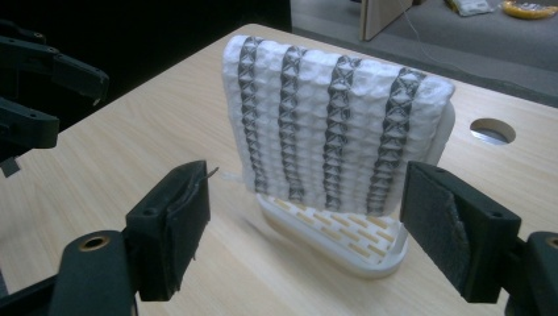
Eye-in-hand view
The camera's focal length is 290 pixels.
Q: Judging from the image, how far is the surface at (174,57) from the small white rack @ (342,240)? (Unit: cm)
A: 120.2 cm
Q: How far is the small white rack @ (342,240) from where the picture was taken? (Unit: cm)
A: 28.2 cm
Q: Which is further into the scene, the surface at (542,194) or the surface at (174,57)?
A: the surface at (174,57)
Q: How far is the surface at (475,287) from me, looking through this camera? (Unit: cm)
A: 6.8 cm
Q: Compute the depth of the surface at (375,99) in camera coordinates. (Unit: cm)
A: 14.9 cm
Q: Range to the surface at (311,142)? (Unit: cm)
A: 19.5 cm
